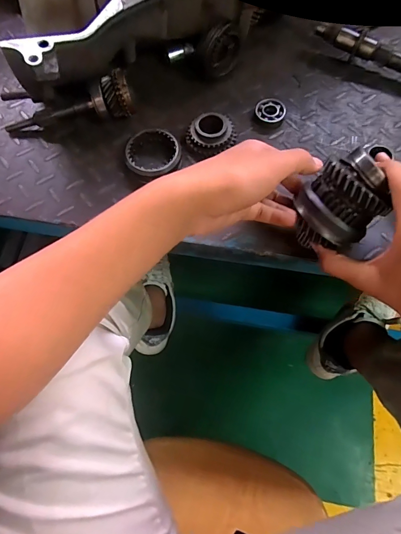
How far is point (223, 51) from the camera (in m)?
0.450
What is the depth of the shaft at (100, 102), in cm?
45.3
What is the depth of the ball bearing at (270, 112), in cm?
46.1
